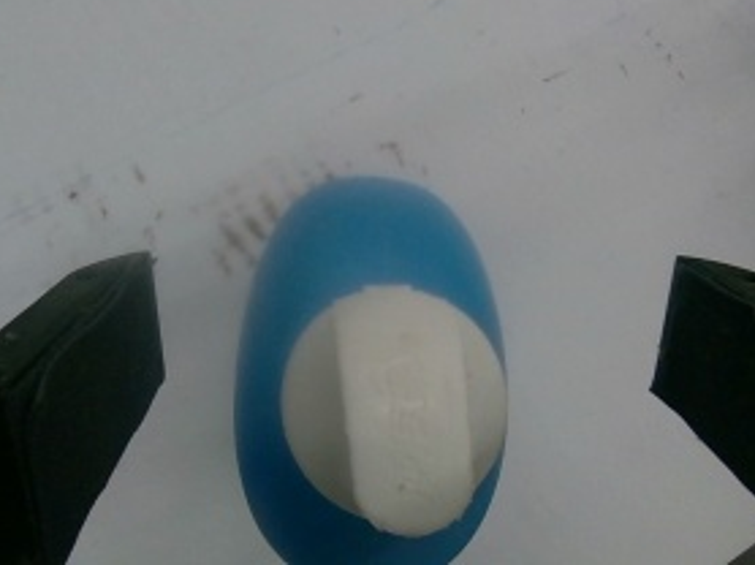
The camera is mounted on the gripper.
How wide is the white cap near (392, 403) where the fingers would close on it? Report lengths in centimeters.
Approximately 3.2 cm.

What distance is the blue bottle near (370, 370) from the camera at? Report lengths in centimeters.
The depth is 7.8 cm.

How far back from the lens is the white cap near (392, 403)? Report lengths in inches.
I'd estimate 3.0 in.

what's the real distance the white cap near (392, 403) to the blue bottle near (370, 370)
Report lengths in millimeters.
It's about 5 mm.

